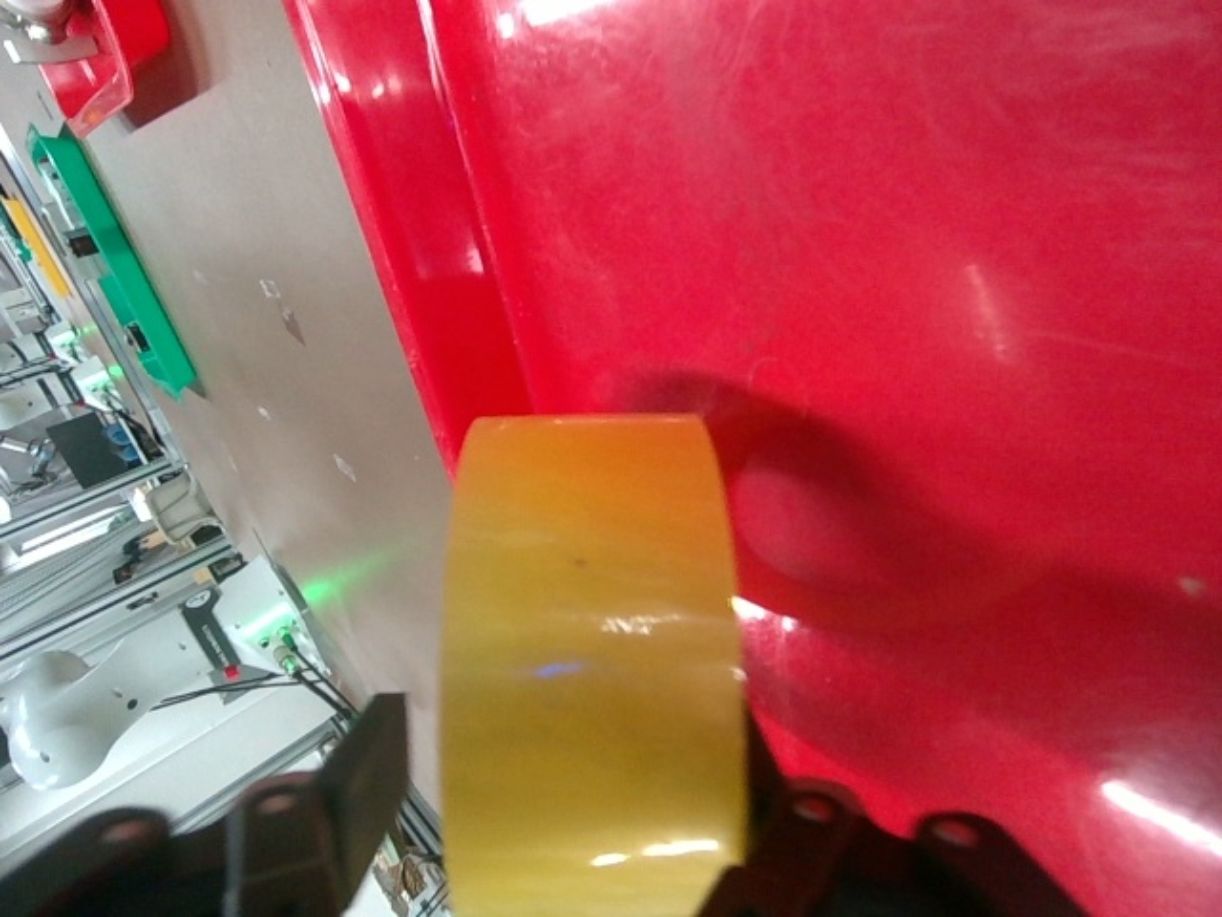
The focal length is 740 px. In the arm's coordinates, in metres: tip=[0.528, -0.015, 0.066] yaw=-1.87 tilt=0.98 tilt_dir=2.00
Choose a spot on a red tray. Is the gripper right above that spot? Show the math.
Red tray: at (955, 285)
Where the gripper would land: (760, 572)
Error right in the image: about 0.027 m
Error up in the image: about 0.094 m
Image right, in the arm's axes = (cos(yaw), sin(yaw)) = (cos(-1.87), sin(-1.87)) = (-0.295, -0.956)
Image up, in the arm's axes = (-sin(yaw), cos(yaw)) = (0.956, -0.295)
Move = error right * image right + error up * image up = 0.027 * (-0.295, -0.956) + 0.094 * (0.956, -0.295) = (0.082, -0.054) m
New position = tip + move = (0.528, -0.015) + (0.082, -0.054) = (0.610, -0.069) m
Length of the move = sqrt(0.082^2 + (-0.054)^2) = 0.098 m
Lined up (within 0.02 m)? 0.098 >= 0.02, so no
